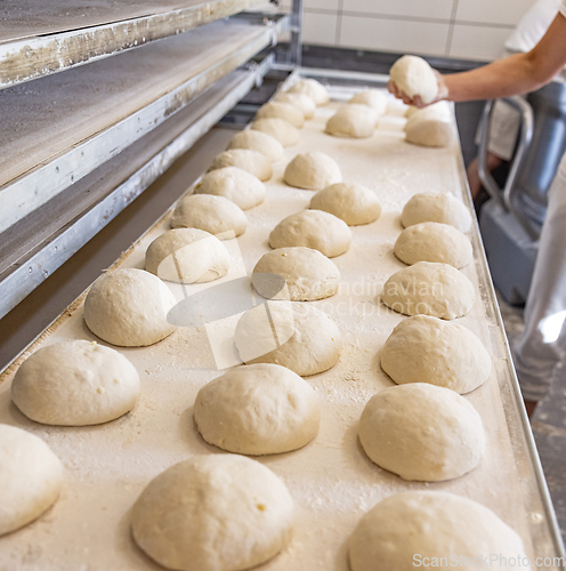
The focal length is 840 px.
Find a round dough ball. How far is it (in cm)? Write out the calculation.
Position in the image: (75, 385)
Opposite edges: (11, 387), (138, 381)
Span in the image = √((138 - 11)² + (387 - 381)²) = 127 px
Real span ≈ 16.5 cm
Distance from the camera = focal length · real span / span in the image = 840 · 16.5 / 127 = 109.1 cm
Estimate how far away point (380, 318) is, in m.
1.27
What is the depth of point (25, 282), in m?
1.15
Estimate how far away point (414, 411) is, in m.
1.08
